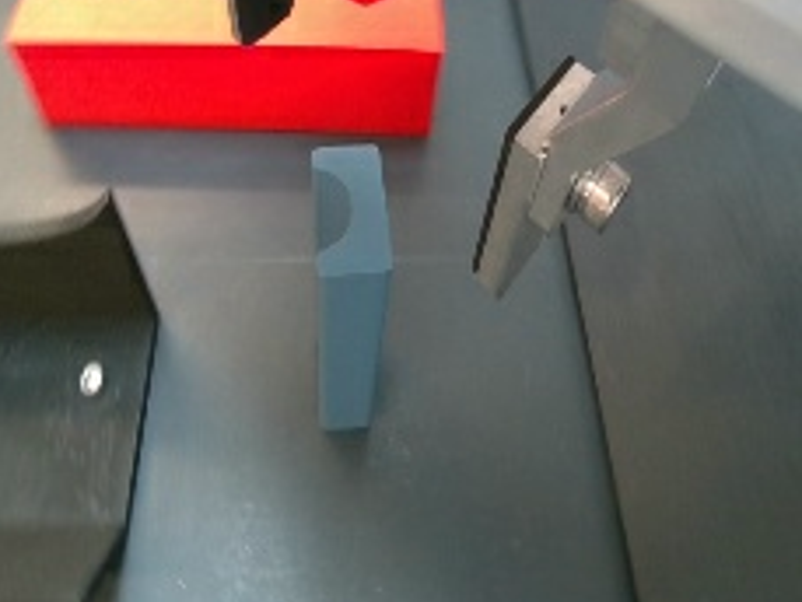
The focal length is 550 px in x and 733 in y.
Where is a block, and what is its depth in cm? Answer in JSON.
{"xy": [355, 264], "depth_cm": 16.6}
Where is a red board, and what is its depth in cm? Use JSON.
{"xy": [120, 19], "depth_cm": 28.9}
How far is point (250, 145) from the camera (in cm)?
31.8
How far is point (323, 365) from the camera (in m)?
0.203
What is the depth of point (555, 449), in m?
0.244
